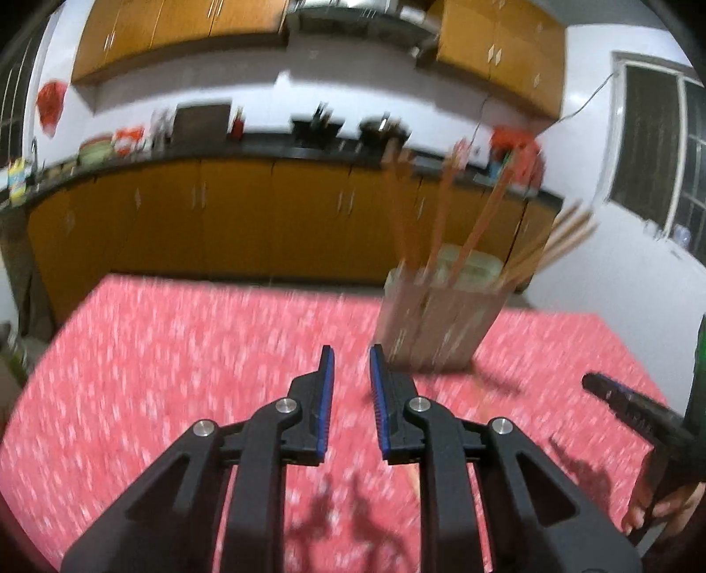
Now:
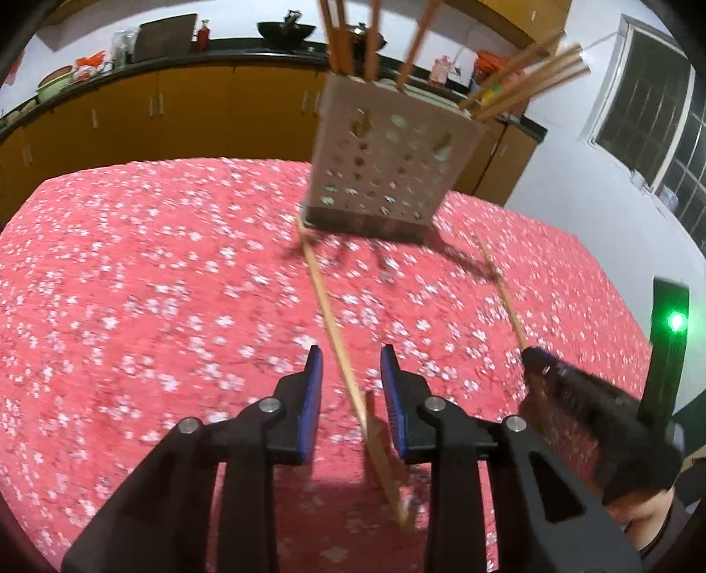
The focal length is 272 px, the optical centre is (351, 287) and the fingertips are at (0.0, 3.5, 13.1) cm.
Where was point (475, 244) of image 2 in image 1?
[504, 363]
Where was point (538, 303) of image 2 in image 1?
[556, 402]
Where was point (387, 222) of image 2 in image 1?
[438, 361]
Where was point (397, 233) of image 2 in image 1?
[446, 368]
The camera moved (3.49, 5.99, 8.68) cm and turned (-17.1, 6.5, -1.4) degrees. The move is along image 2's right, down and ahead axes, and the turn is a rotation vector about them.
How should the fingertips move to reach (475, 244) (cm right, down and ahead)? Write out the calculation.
In image 1: (504, 363)
Lens distortion: too large to triangulate
Estimated depth ≈ 30.7 cm
Right of the camera ≈ 15.2 cm
Down from the camera ≈ -5.3 cm
From the fingertips = (right, down, depth) - fingertips = (15.2, -5.3, 30.7) - (0.0, 3.5, 13.1) = (15.2, -8.8, 17.6) cm
Is that point where the fingertips would close? no
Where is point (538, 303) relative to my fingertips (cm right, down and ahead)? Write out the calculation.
In image 1: (556, 402)
Lens distortion: too large to triangulate
Estimated depth ≈ 26.5 cm
Right of the camera ≈ 22.0 cm
Down from the camera ≈ 1.8 cm
From the fingertips = (right, down, depth) - fingertips = (22.0, 1.8, 26.5) - (0.0, 3.5, 13.1) = (22.0, -1.7, 13.4) cm
Is that point where the fingertips would close? no
